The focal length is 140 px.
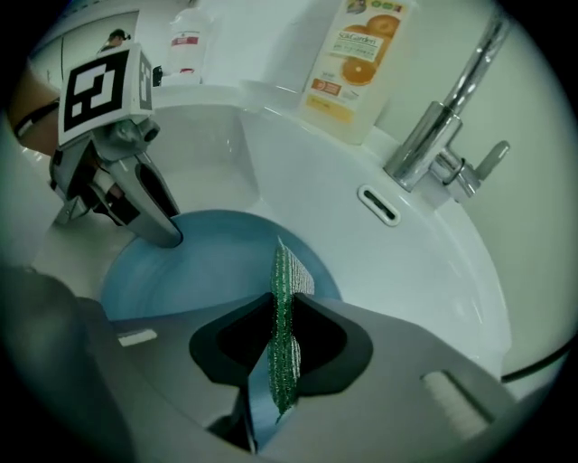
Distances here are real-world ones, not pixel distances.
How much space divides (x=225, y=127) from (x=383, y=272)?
33.4cm

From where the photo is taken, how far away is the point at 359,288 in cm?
15.3

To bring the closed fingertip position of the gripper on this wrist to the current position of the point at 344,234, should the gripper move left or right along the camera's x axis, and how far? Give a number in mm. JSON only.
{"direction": "right", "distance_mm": 72}

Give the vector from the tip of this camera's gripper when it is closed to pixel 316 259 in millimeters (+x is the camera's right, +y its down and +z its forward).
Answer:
(41, -15, 58)

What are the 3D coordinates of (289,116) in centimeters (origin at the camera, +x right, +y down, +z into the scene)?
(0.0, -16.0, 16.1)

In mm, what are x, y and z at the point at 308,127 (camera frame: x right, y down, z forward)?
(25, -132, 151)

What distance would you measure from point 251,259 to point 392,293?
0.173 meters

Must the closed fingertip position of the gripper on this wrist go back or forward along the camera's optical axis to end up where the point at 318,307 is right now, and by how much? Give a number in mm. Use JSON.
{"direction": "back", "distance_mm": 26}

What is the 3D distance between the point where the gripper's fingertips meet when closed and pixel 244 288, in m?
0.059

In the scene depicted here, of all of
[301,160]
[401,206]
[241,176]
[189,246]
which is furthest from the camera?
[241,176]

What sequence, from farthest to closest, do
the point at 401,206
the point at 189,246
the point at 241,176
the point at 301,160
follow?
1. the point at 241,176
2. the point at 301,160
3. the point at 189,246
4. the point at 401,206

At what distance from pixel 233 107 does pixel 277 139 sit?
12.9 cm

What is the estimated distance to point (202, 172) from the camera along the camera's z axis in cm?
21.3

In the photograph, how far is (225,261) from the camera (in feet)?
0.491

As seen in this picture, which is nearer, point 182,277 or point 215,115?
point 182,277

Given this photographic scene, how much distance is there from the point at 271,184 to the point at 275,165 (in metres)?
0.030

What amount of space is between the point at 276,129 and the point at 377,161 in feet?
0.484

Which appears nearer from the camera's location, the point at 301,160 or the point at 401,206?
the point at 401,206

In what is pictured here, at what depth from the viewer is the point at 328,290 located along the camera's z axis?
0.148 meters

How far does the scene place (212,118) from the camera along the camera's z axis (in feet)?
0.598

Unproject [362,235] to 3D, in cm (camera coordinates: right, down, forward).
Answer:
(8.2, 0.7, 14.1)

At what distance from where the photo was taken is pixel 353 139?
145 mm

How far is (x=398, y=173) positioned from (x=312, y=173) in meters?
0.107

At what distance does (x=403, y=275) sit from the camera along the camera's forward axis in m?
0.119

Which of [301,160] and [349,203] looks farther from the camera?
[301,160]

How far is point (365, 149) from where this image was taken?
158mm

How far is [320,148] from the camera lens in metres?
0.148
